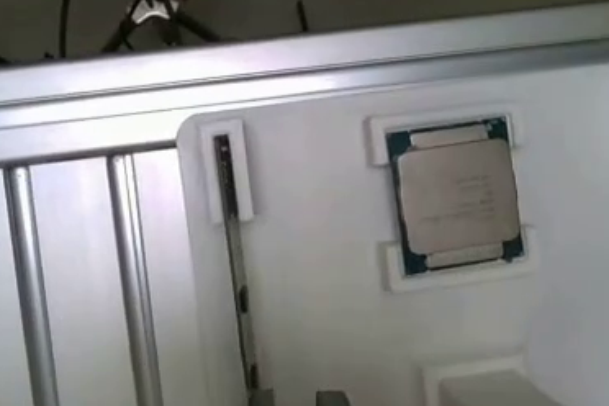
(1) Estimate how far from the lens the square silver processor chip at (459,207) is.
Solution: 23.2 cm.
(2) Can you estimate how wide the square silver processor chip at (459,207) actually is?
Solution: 4.2 cm.
